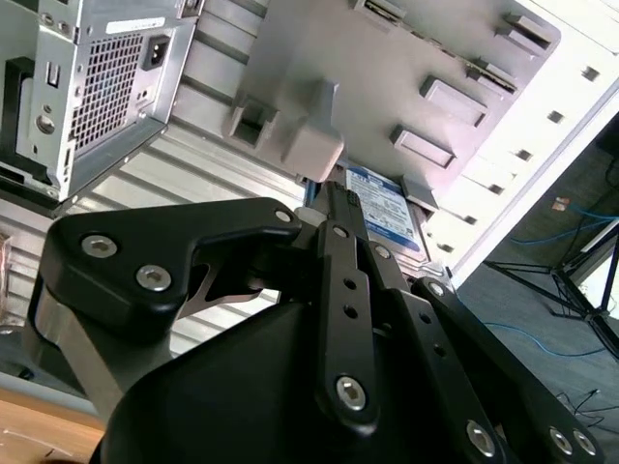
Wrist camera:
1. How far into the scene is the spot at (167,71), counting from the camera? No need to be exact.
about 32cm
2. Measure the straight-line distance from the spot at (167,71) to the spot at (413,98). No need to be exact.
about 21cm
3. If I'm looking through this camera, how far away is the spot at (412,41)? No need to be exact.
about 30cm
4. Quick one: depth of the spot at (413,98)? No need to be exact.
about 33cm
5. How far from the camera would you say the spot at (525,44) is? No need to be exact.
about 28cm
